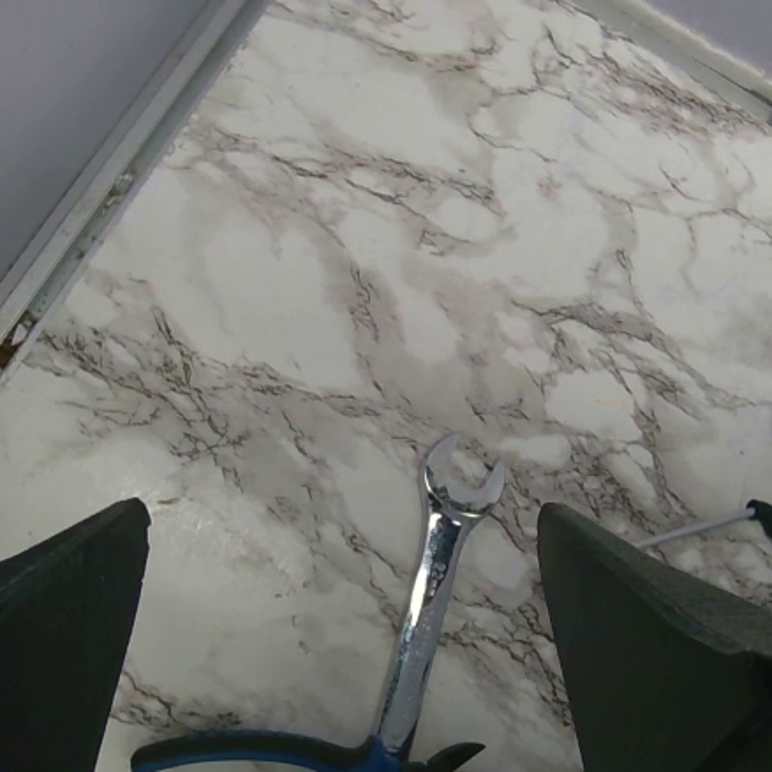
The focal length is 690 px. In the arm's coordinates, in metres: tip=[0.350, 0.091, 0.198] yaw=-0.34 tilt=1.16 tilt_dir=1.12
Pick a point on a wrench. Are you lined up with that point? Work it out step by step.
Wrench: pixel (459, 506)
Spot straight below the gripper: (261, 576)
Error right in the image ~ 0.097 m
Error up in the image ~ 0.035 m
Image right, in the arm's axes = (cos(yaw), sin(yaw)) = (cos(-0.34), sin(-0.34)) = (0.943, -0.333)
Image up, in the arm's axes = (-sin(yaw), cos(yaw)) = (0.333, 0.943)
Move = error right * image right + error up * image up = 0.097 * (0.943, -0.333) + 0.035 * (0.333, 0.943) = (0.103, 0.001) m
New position = tip + move = (0.350, 0.091) + (0.103, 0.001) = (0.453, 0.092) m
Distance to move = sqrt(0.103**2 + 0.001**2) = 0.103 m
Lined up (within 0.02 m)? 0.103 >= 0.02, so no
